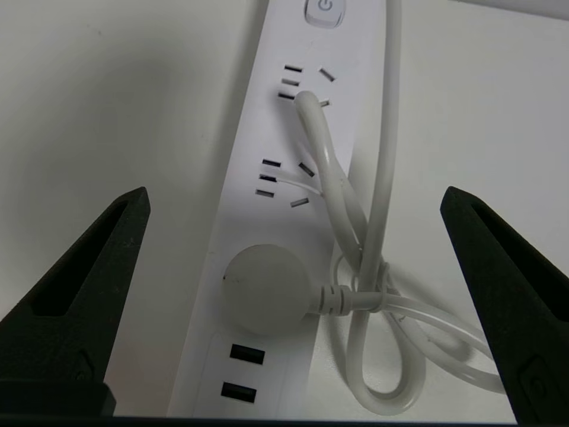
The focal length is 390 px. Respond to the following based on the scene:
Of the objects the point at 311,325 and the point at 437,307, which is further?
the point at 437,307

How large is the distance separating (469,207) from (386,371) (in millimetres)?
111

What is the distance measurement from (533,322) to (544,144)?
0.181m

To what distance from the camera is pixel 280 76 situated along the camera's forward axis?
0.597ft

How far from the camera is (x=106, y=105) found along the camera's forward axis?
209 mm

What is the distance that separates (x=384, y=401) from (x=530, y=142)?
0.163 metres

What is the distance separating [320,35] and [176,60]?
0.085 meters

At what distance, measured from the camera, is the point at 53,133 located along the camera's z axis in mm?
203

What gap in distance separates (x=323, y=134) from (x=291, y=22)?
0.217 ft

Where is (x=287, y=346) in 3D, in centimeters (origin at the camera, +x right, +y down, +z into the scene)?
(0.1, 5.3, 15.4)

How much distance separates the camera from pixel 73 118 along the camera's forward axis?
20.6 centimetres

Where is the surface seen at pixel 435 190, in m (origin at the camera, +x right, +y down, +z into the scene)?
(0.081, -0.013, 0.214)

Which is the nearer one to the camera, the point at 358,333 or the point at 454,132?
the point at 358,333

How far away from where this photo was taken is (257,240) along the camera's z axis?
162 mm

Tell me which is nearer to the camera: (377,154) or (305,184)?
(305,184)

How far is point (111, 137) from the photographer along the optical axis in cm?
20.5

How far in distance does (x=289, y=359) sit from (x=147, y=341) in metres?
0.074

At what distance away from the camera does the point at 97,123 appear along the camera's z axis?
8.13 inches

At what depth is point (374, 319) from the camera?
0.195 m

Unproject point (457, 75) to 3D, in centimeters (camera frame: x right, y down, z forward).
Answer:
(10.0, -8.0, 23.1)

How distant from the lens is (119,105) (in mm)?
210
